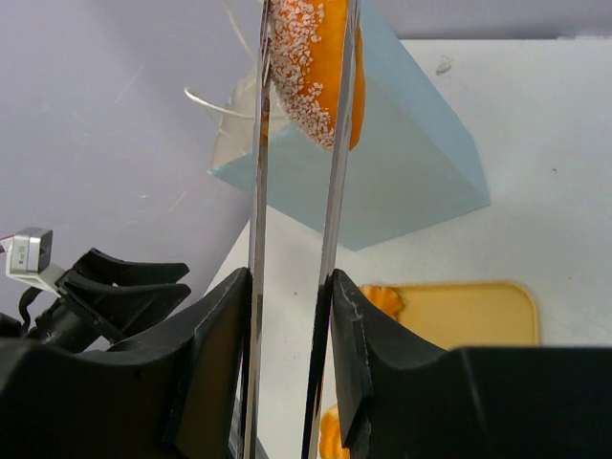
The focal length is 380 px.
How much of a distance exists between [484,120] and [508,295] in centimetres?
24.7

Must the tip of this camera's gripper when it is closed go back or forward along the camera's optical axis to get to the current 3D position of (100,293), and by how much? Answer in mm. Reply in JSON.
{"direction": "forward", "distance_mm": 228}

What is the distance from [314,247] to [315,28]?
526mm

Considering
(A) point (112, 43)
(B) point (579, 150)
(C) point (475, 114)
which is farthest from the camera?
(A) point (112, 43)

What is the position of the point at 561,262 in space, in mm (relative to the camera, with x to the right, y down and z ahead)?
(265, 28, 384)

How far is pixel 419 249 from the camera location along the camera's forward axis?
1.665ft

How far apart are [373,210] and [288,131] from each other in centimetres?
18.4

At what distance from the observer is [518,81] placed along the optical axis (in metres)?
0.495

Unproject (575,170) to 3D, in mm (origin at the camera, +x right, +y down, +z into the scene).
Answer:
(296, -71, 408)

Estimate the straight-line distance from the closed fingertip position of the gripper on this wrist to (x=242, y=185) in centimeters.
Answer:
29.7

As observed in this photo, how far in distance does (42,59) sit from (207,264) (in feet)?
1.575

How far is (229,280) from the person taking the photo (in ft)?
0.417

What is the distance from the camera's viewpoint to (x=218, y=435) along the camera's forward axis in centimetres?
9.3

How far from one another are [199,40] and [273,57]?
63.5 cm

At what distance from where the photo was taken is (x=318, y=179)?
1.367 feet

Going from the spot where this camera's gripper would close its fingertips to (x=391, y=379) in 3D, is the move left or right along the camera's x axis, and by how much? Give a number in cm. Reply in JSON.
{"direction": "right", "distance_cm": 1.6}

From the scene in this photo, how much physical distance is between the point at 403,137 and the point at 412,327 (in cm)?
24.1

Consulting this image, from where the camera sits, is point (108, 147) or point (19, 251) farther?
point (108, 147)

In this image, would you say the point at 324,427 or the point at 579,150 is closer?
the point at 579,150

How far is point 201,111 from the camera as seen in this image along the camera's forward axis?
728 mm

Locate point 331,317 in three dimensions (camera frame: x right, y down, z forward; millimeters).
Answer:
(9, 29, 131)

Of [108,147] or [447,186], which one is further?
[108,147]

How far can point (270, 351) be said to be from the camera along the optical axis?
0.635m

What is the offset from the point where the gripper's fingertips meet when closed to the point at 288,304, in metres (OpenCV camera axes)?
(-0.025, 0.103, 0.498)

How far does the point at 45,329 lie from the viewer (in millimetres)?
401

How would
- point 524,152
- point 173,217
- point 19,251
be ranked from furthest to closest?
point 173,217
point 524,152
point 19,251

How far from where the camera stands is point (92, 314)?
378mm
